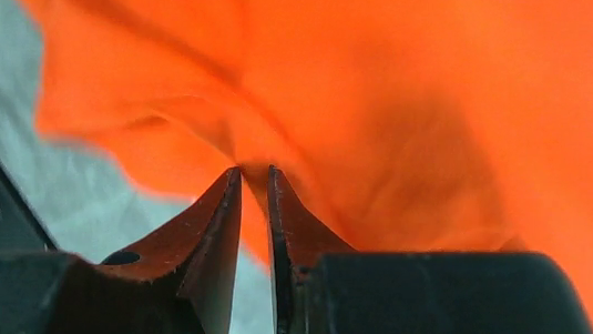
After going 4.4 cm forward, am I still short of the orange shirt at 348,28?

No

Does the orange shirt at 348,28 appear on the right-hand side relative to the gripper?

Yes

